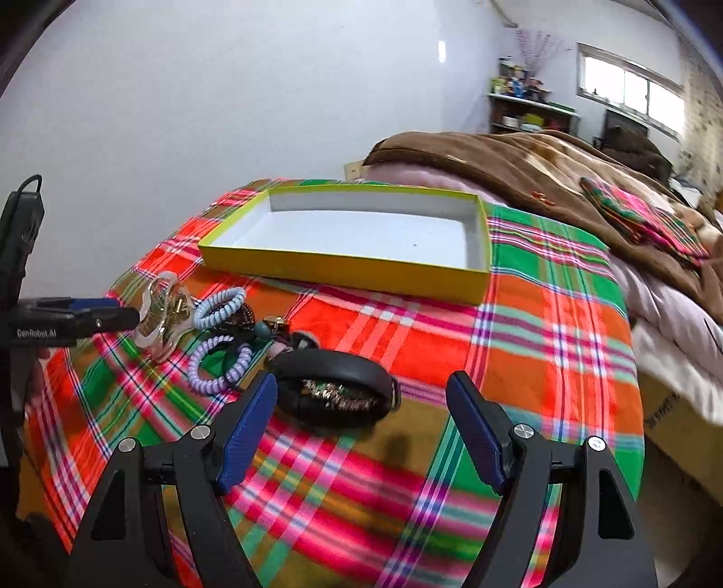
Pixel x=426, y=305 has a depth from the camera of 209 millimetres.
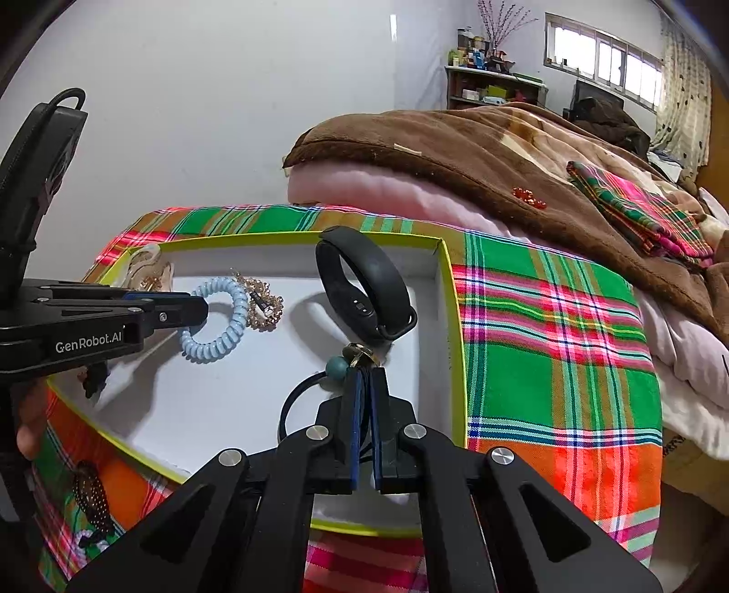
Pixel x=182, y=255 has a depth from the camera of 194 millimetres.
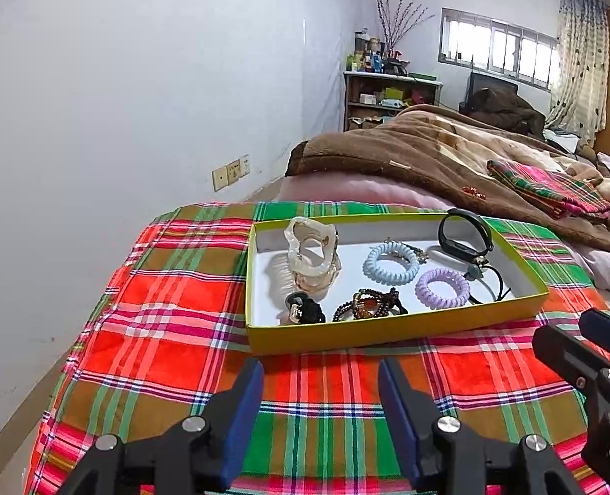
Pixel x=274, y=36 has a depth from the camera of 1270 millimetres.
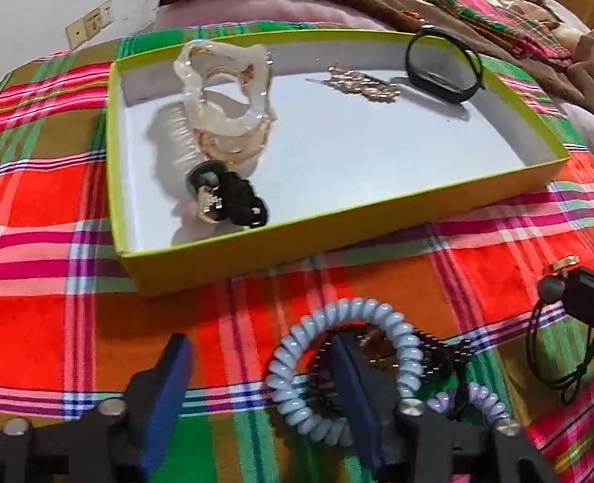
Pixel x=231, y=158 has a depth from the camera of 153 millimetres.
